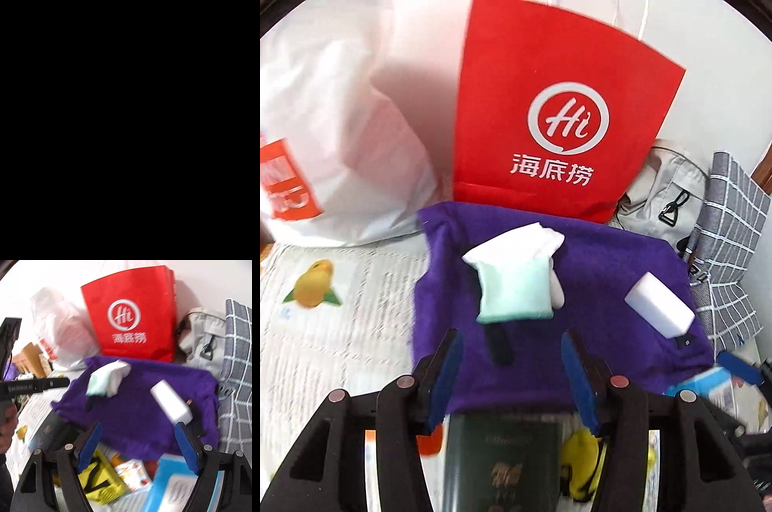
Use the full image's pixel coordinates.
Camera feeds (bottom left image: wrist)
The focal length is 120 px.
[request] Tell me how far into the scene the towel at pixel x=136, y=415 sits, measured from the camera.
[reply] About 237 mm from the camera.
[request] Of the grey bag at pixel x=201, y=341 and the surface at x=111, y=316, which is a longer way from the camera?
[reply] That's the surface at x=111, y=316.
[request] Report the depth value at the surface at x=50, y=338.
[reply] I'd estimate 291 mm.
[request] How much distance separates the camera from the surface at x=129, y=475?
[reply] Roughly 159 mm from the viewpoint.
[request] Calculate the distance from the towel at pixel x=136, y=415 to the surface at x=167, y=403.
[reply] approx 79 mm
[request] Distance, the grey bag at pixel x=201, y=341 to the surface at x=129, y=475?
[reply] It comes to 323 mm.
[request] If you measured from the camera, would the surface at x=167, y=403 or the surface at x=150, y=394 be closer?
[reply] The surface at x=167, y=403, it seems.
